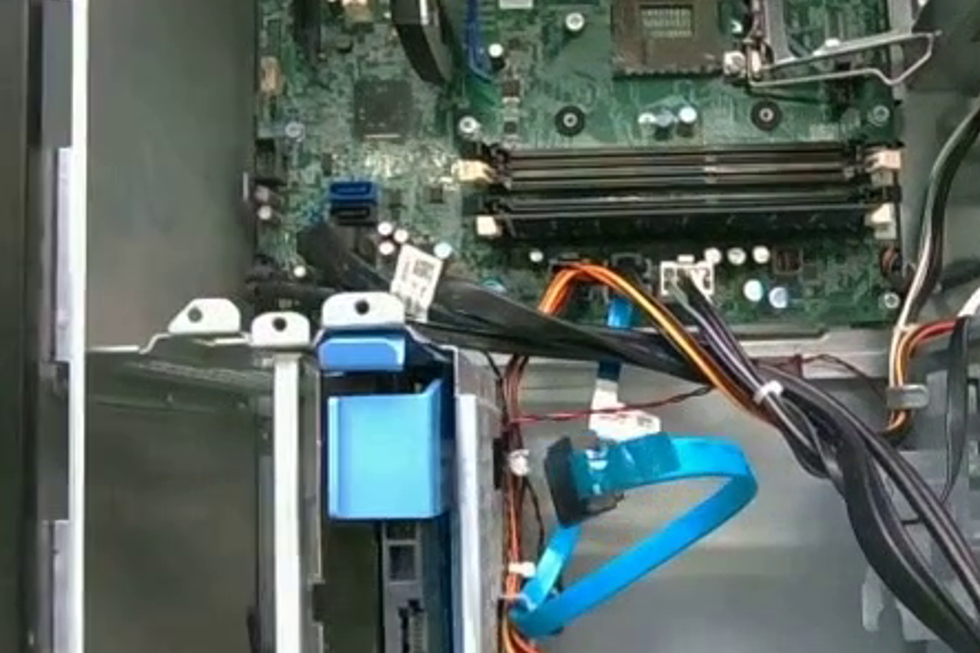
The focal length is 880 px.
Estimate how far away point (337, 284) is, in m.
0.281
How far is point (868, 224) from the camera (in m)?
0.319
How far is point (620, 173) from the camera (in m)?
0.325
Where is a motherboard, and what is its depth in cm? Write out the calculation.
Pixel: (543, 58)
Opposite edges: (260, 78), (897, 91)
Span in the image = √((897 − 260)² + (91 − 78)²) = 637 px
Real span ≈ 24.2 cm
Depth = focal length × real span ÷ span in the image = 880 × 24.2 ÷ 637 = 33.4 cm
